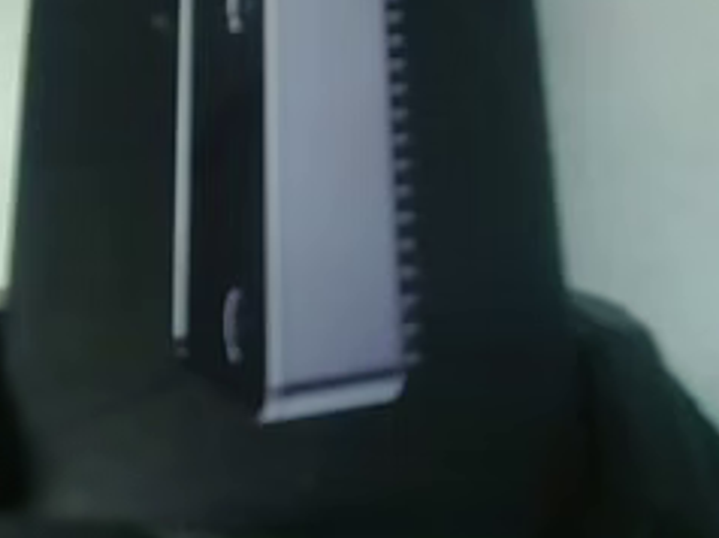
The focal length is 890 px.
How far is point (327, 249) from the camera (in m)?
0.095
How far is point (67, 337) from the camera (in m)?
0.094
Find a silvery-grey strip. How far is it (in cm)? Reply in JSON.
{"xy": [321, 101], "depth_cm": 9.9}
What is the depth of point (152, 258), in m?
0.095
